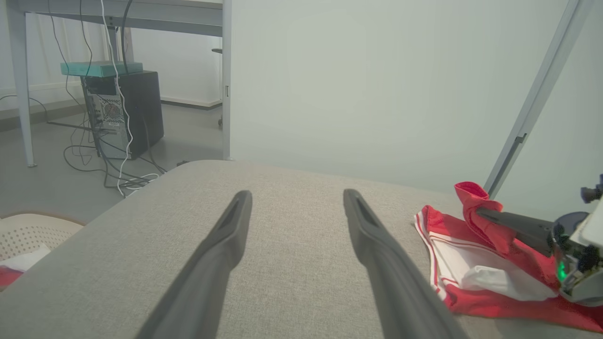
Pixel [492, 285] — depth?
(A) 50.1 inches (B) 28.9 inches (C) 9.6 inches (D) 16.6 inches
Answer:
C
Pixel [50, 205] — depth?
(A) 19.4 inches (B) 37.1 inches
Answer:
B
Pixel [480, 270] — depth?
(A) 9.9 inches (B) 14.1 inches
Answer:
A
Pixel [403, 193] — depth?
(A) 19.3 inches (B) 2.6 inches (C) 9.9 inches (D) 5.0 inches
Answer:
A
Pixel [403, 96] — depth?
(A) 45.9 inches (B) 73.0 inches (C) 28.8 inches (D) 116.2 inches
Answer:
C
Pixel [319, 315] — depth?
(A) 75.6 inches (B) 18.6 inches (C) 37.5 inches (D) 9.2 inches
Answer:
D
